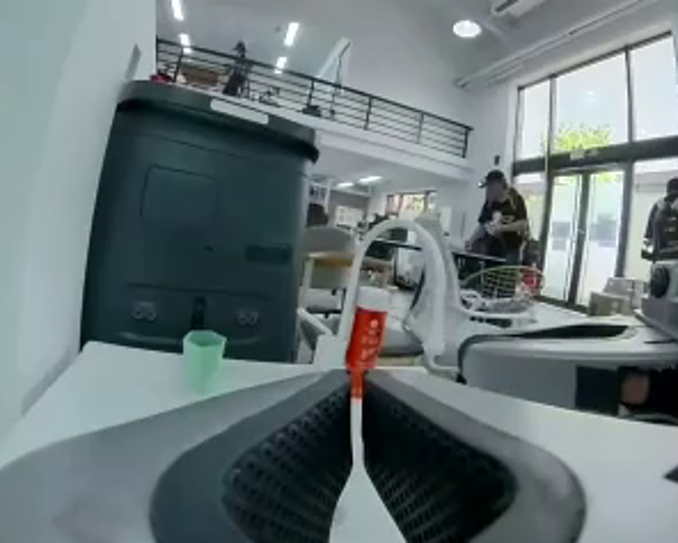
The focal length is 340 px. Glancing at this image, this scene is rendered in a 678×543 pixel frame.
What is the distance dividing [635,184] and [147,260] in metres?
6.145

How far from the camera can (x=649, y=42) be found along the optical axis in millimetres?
3328

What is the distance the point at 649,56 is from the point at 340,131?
5.491m

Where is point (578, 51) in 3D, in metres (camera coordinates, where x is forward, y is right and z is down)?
(4.121, 3.893, -3.369)

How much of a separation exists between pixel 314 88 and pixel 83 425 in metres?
6.796

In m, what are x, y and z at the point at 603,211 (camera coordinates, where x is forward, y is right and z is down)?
(4.770, 4.328, -0.812)

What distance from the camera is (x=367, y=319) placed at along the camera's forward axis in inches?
25.49

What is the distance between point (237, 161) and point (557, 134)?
263.27 inches

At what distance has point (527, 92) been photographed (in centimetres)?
592.5

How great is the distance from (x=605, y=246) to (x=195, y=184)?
6145 millimetres

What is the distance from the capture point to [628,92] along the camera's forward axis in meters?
3.883

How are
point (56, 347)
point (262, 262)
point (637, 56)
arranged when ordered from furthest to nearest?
1. point (637, 56)
2. point (262, 262)
3. point (56, 347)

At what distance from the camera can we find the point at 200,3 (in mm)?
4669

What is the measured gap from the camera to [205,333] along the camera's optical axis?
23.92 inches

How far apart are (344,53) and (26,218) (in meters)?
6.689

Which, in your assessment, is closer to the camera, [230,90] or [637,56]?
[637,56]

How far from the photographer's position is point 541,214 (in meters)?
5.899

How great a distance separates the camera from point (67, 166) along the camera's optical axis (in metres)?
0.427

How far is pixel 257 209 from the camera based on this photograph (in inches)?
31.17

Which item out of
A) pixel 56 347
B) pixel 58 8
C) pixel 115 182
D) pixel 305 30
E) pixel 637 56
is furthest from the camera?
pixel 305 30

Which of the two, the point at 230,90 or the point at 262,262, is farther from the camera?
the point at 230,90

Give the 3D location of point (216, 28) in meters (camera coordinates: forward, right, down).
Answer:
(5.116, -2.299, -4.329)

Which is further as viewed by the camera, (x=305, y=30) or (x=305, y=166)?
(x=305, y=30)
